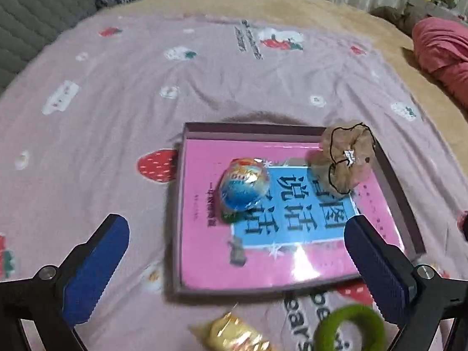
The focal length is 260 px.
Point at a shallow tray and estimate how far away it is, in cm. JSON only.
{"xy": [392, 181], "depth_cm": 33.8}
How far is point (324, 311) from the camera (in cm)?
22.6
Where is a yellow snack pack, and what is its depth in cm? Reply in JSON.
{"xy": [243, 347], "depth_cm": 17.5}
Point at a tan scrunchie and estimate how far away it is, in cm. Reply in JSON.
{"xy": [348, 159], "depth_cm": 33.4}
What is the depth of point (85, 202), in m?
0.270
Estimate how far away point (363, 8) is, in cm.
236.6
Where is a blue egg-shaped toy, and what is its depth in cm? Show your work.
Position in the image: (245, 184)
Edge pixels: (241, 158), (244, 211)
Size in the image = √((244 − 241)² + (211 − 158)²) = 53 px
Real size ≈ 6.1 cm
Depth = focal length × real size / size in the image = 260 × 6.1 / 53 = 29.9 cm
